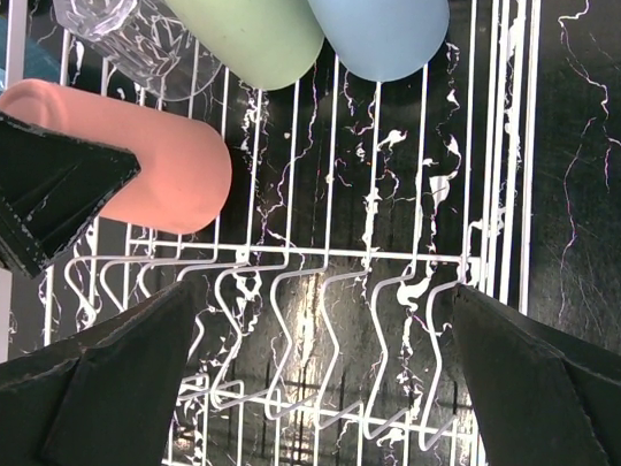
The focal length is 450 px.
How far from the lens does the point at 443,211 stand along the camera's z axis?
0.306 m

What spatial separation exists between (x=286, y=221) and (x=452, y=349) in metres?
0.150

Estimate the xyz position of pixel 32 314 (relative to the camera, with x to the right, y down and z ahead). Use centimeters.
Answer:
(-26.2, 7.7, 42.9)

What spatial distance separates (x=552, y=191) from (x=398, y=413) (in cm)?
18.2

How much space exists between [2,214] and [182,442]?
0.868 ft

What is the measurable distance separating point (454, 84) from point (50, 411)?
302 millimetres

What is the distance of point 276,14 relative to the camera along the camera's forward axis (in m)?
0.267

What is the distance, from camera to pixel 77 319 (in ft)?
1.347

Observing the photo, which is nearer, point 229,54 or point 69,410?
point 69,410

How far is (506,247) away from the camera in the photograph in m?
0.292

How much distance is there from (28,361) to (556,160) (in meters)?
0.298

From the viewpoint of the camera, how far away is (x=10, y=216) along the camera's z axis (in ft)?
0.584

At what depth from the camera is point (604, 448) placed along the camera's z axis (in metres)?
0.066

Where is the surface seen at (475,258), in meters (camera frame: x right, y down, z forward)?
(0.111, 0.017, 0.298)

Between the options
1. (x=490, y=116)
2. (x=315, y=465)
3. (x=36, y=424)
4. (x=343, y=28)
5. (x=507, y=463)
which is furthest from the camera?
(x=315, y=465)

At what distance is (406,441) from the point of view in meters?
0.306

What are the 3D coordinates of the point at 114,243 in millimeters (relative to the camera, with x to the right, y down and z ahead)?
(-172, 9, 399)

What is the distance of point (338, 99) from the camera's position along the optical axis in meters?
0.335

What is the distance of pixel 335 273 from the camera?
33.1 cm

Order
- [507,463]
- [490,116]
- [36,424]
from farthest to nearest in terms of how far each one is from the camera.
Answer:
[490,116]
[507,463]
[36,424]

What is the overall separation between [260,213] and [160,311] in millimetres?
234

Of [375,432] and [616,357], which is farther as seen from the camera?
[375,432]

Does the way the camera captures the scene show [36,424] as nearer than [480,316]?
Yes
